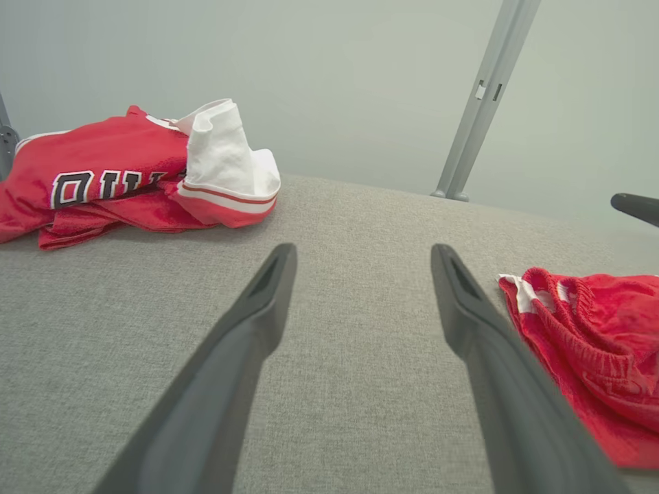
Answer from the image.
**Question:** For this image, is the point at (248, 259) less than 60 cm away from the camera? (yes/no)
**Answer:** yes

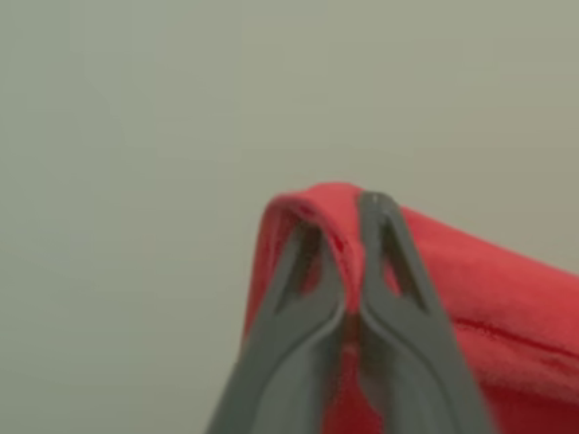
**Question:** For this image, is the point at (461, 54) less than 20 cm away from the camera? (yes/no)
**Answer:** no

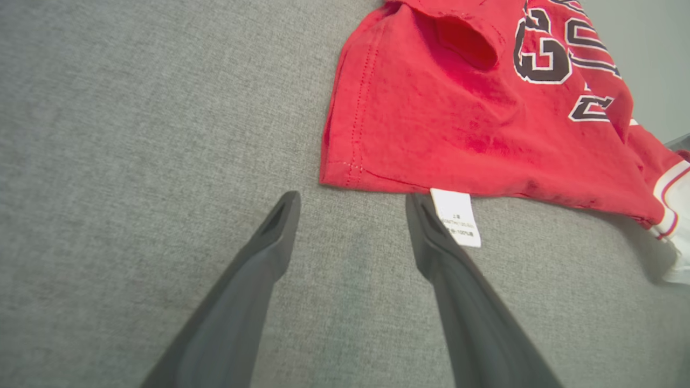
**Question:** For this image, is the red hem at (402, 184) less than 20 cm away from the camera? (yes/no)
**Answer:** yes

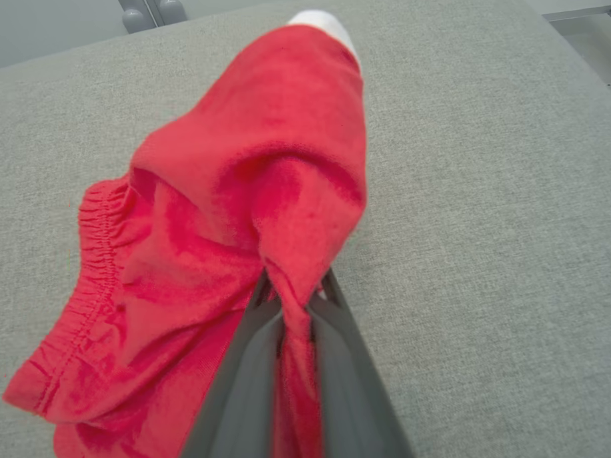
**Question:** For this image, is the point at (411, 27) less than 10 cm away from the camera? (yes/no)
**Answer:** no

